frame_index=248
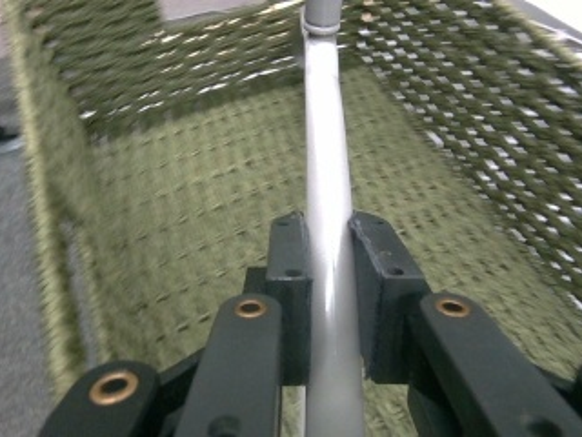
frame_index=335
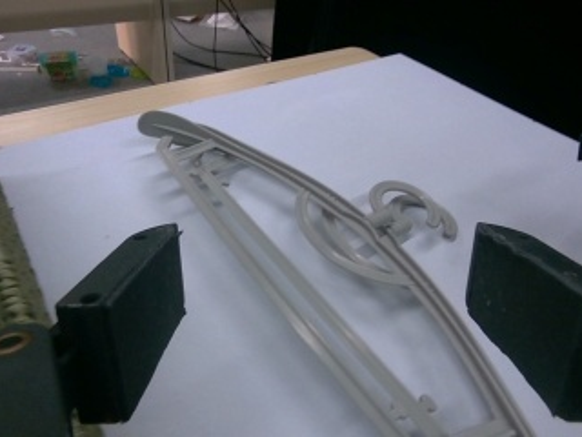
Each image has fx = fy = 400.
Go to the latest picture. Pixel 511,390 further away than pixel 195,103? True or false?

False

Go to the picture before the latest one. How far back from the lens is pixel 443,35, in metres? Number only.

0.265

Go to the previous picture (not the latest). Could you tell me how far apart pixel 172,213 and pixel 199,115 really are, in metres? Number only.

0.095

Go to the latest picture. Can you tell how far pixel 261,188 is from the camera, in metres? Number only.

0.376

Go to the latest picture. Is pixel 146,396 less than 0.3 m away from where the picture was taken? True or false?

True

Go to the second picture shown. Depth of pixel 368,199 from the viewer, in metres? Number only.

0.385

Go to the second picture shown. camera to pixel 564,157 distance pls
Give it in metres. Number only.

0.495

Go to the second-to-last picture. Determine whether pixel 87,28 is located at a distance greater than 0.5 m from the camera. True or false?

False

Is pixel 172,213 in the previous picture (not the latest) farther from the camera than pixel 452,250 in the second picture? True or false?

False

